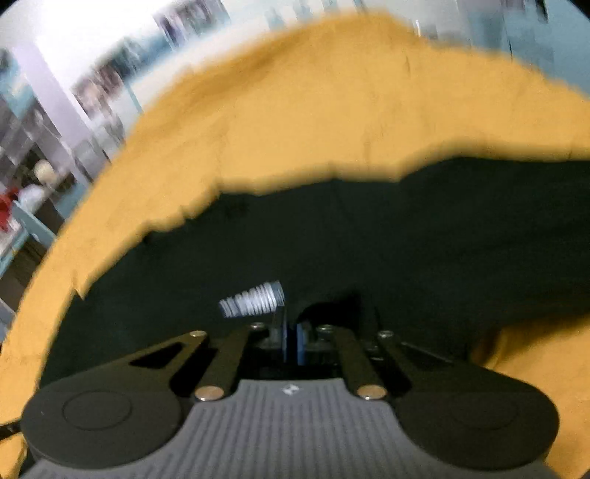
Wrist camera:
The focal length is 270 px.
- Range to the surface at (232, 173)?
- Its depth is about 47.0 cm.
- Estimate how far from the lens the surface at (149, 240) is.
- 39.0 cm from the camera.
- Tell me which of the surface at (492, 185) and the surface at (112, 47) sits nearer to the lens.
- It's the surface at (492, 185).
- So how far away from us is the surface at (374, 66) in this picture?
- About 69.2 cm from the camera.
- From this vantage point, how far off is the surface at (191, 205)?
- Roughly 44.3 cm from the viewpoint.
- How far off is the surface at (161, 153) from whoever took this picture?
- Close to 92.1 cm.
